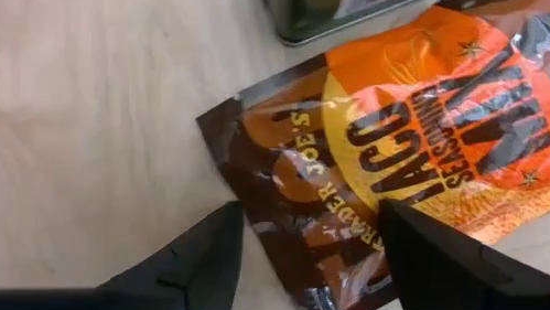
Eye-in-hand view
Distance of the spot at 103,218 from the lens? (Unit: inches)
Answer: 4.2 inches, roughly.
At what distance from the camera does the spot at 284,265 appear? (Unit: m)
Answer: That's 0.106 meters.
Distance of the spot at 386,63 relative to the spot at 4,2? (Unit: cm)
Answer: Straight line: 11.2 centimeters.
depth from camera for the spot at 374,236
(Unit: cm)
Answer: The camera is 10.2 centimeters from the spot at 374,236.
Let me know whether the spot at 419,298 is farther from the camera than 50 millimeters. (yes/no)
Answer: yes
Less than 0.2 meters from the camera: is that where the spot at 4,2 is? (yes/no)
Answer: yes
